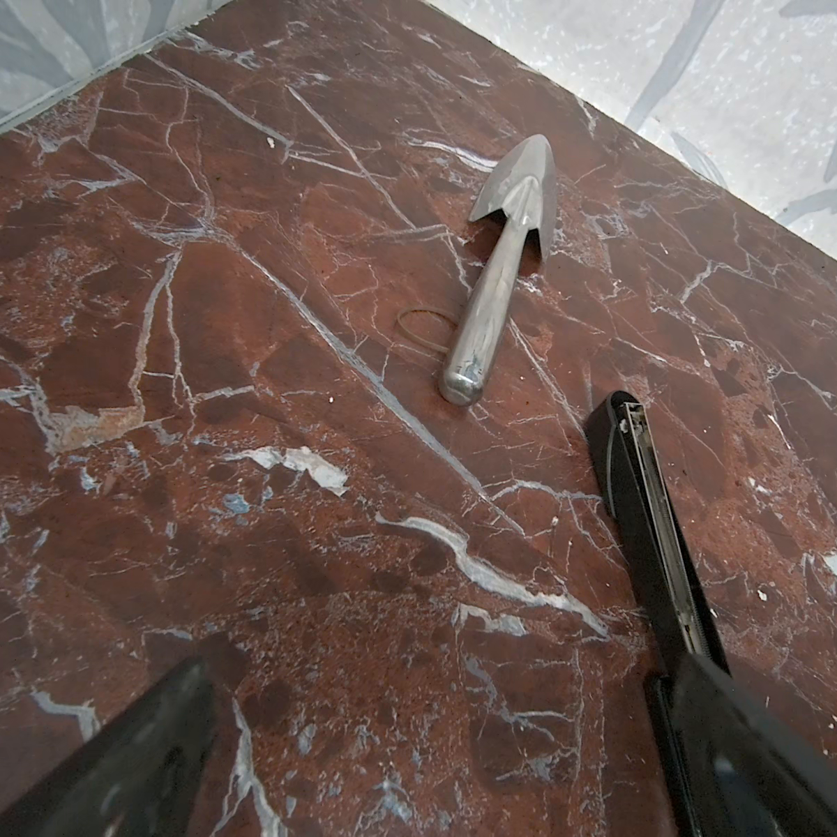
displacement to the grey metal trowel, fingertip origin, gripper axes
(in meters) Right by 0.062 m; up by 0.077 m; forward by 0.315 m.
